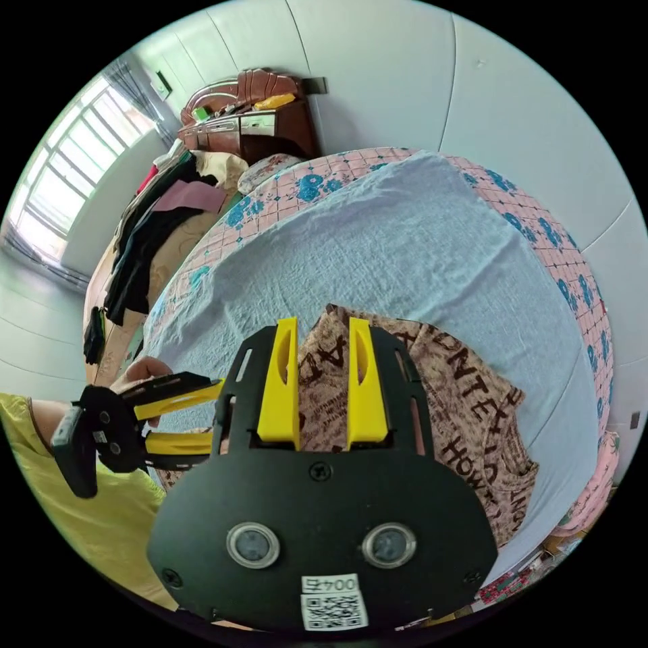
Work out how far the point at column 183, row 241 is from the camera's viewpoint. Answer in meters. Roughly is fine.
0.85
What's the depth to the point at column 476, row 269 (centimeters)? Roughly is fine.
23
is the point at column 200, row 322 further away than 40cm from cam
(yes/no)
no
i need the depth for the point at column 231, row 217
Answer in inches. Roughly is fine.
13
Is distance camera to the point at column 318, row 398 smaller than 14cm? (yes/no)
no
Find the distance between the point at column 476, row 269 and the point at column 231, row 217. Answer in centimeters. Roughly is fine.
48
